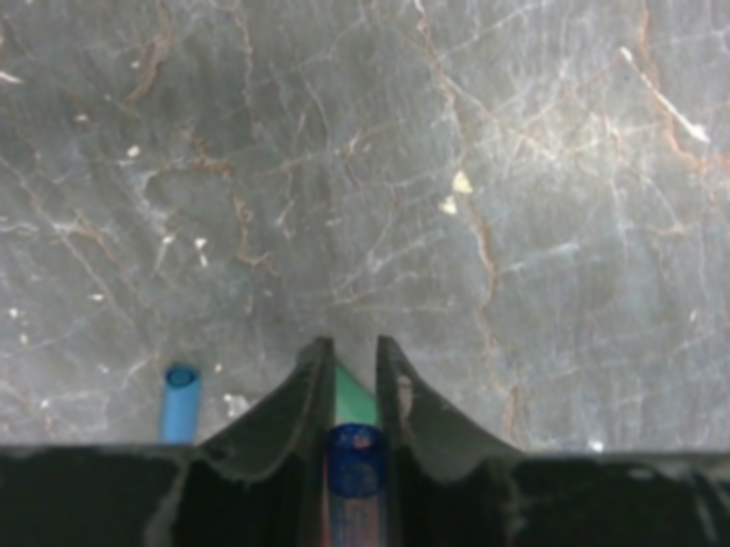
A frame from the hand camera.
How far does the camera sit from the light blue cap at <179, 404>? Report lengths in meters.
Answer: 0.18
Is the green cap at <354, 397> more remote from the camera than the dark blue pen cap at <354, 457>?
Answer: yes
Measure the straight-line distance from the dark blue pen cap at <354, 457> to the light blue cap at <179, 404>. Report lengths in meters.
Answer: 0.10
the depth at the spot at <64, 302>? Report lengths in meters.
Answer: 0.17
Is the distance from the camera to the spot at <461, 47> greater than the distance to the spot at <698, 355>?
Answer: no
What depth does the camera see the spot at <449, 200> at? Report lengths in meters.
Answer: 0.15
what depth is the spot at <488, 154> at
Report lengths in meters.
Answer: 0.14
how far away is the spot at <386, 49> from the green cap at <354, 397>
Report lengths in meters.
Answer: 0.11
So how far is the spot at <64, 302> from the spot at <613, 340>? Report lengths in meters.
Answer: 0.18
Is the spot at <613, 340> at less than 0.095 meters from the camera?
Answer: no
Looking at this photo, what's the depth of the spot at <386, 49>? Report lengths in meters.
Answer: 0.13
